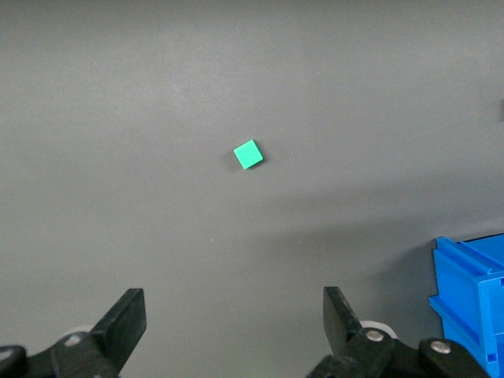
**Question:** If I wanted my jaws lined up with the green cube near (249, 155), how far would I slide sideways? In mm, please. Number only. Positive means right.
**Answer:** +1

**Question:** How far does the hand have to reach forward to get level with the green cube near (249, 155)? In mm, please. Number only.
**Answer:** 351

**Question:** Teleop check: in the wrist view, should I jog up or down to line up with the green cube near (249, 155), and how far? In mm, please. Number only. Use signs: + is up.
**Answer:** +93

